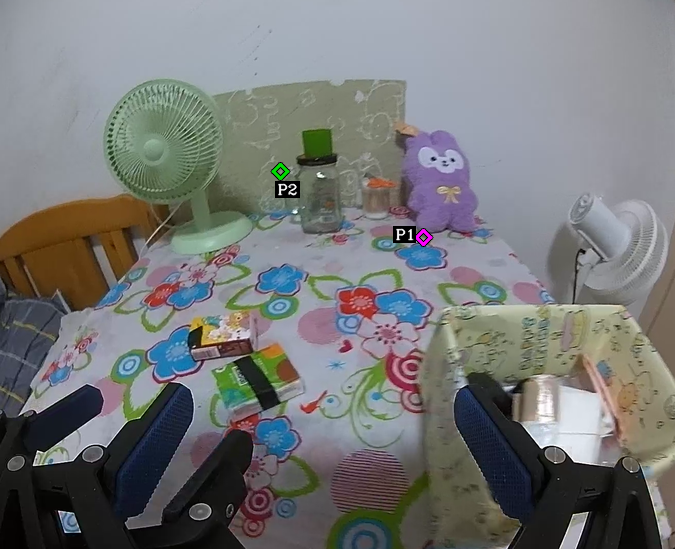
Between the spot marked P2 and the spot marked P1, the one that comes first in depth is the spot marked P1.
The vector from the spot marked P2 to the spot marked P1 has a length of 0.334 meters.
